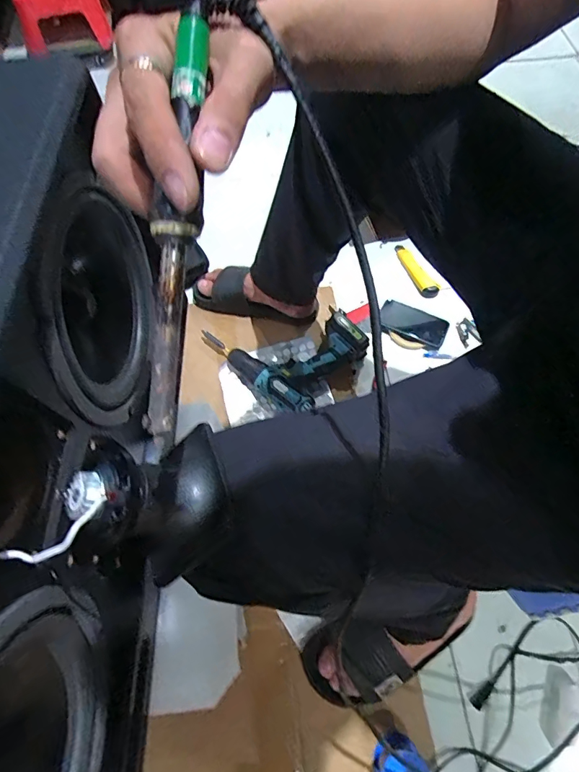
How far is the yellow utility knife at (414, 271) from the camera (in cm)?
94.3
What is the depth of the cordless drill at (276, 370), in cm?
82.5
